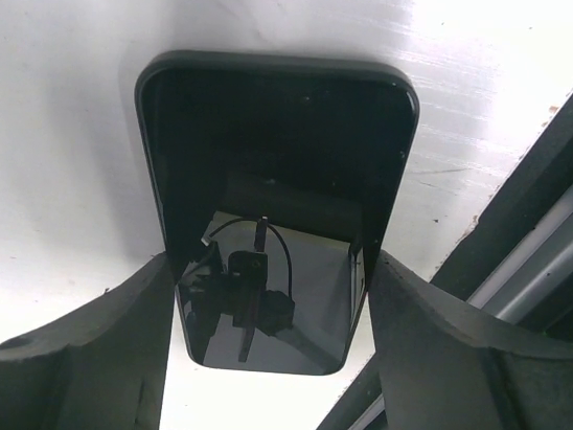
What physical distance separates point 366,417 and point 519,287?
0.15 meters

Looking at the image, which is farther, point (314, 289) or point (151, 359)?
point (314, 289)

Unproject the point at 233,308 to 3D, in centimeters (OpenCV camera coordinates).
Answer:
(-2.0, 3.5, 15.3)

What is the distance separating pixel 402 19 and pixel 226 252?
0.08 metres

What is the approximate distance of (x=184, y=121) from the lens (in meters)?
0.10

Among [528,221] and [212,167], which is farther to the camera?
[528,221]

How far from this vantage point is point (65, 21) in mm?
91

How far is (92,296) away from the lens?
0.532 ft

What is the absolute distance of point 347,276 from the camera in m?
0.14

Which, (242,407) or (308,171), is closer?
(308,171)

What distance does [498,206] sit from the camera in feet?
0.44

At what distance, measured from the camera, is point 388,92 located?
9.8cm

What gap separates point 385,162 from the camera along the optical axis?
0.366 feet

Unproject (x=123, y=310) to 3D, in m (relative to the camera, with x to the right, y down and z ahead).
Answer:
(-0.037, 0.021, 0.091)

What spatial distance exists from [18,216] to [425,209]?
13.4 cm

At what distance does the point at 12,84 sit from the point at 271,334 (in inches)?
4.76

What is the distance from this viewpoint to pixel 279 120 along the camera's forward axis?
0.337ft

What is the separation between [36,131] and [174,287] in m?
0.06

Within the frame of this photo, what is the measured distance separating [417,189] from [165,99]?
0.259 feet

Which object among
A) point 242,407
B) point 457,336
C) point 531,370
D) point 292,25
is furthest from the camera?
point 242,407

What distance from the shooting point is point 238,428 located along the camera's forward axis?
257mm

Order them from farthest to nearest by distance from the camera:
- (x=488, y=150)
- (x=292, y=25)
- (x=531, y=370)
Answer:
(x=488, y=150) → (x=292, y=25) → (x=531, y=370)

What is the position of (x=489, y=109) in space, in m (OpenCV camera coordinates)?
(0.055, -0.028, 0.110)
